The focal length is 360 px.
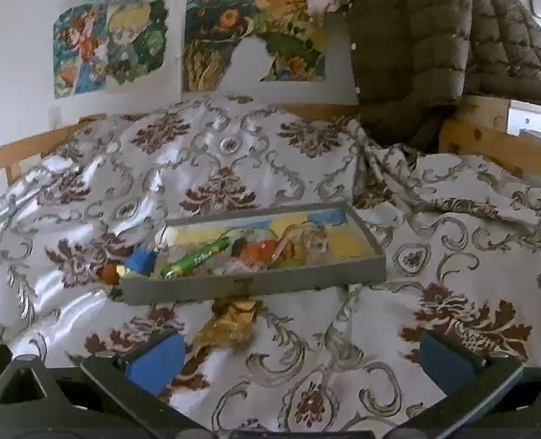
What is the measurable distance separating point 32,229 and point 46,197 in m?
0.156

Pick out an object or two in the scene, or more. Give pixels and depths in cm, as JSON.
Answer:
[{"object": "crumpled gold foil packet", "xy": [230, 324], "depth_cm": 40.4}, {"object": "long green candy wrapper", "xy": [196, 260], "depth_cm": 49.8}, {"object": "shallow grey cardboard tray", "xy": [249, 287], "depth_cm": 45.5}]

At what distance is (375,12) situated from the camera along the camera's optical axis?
0.896m

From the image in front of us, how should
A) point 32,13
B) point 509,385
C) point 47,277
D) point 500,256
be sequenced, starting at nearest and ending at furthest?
point 509,385 → point 500,256 → point 47,277 → point 32,13

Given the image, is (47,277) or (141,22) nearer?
(47,277)

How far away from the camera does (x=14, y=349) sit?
295 millimetres

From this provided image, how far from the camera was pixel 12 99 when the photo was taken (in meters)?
1.245

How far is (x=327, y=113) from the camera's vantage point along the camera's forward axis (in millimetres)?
1269

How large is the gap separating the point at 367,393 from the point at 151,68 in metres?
1.328

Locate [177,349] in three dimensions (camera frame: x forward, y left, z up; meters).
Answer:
(0.115, 0.032, -0.043)

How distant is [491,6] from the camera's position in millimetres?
760

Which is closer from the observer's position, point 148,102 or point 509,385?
point 509,385

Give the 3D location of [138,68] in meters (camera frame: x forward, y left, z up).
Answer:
(1.253, 0.512, 0.582)

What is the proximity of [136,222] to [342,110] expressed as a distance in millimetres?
876

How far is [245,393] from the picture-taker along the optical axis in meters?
0.317

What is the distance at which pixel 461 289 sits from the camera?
41.7cm

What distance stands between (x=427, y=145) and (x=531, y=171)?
37.8 cm

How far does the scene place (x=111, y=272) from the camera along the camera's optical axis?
509 mm
